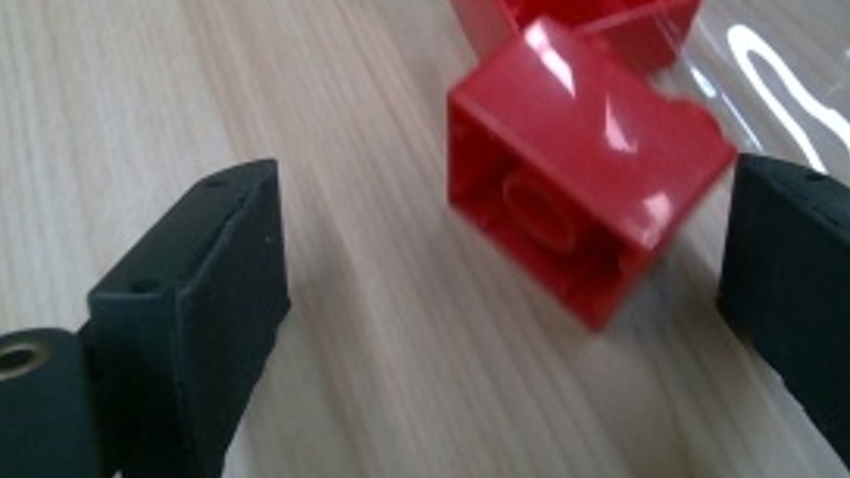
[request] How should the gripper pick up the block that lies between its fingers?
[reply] Center it, then close gently on opposite sides.
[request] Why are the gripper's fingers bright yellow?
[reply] They aren't yellow; they're black.
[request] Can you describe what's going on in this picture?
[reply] Two dark gripper fingers are open above a light wood-grain surface. A shiny red plastic toy brick lies on its side between them, showing its hollow underside, and another red plastic piece is partly visible behind it. Something clear and glossy, like plastic film, reflects light at the upper right.
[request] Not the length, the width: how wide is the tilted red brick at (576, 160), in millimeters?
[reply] 32 mm
